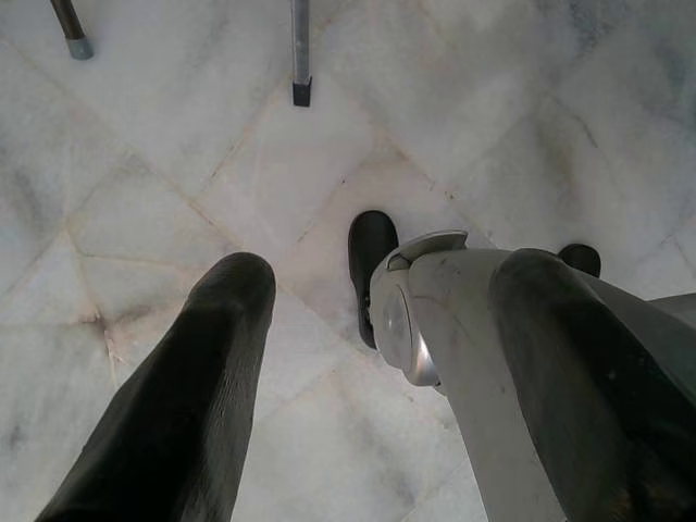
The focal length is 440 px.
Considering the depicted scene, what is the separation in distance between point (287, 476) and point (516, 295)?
0.655 metres

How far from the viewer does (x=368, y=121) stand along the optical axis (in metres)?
0.596

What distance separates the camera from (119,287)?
2.025ft

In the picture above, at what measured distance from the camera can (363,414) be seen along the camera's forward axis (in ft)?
2.117

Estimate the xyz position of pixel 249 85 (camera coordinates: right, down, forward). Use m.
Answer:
(-0.133, -0.240, 0.582)

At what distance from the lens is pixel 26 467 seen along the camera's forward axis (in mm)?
644

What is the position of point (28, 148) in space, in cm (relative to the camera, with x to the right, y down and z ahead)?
(-43.3, -15.7, 58.3)

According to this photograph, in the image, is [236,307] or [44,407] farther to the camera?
[44,407]

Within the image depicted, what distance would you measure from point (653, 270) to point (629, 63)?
0.297m

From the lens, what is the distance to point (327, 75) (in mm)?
585

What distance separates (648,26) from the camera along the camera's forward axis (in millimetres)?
591

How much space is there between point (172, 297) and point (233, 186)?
0.181 m

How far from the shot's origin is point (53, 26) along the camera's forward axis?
1.833 ft

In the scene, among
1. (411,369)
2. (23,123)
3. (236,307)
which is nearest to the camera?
(236,307)

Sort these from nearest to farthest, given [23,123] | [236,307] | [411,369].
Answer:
1. [236,307]
2. [411,369]
3. [23,123]

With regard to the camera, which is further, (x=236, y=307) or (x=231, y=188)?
(x=231, y=188)

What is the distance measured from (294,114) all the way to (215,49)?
0.132m

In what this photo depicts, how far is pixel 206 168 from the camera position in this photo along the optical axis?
1.957 feet

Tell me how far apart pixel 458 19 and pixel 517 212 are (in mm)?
277

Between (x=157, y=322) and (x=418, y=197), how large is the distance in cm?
41.4

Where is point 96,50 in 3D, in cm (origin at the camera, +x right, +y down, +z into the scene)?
(-33.3, -28.2, 56.7)

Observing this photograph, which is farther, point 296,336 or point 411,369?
point 296,336

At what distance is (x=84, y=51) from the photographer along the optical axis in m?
0.555
